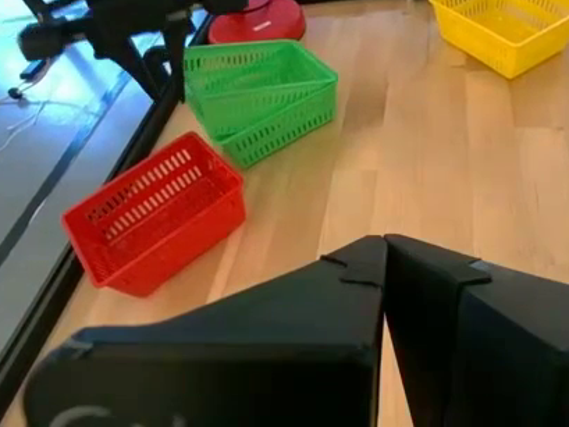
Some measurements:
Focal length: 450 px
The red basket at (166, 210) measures 157 millimeters across.
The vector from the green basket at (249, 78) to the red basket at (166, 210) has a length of 198 millimeters.
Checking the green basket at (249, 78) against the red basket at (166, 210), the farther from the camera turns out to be the green basket.
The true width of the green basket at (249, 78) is 161 millimeters.
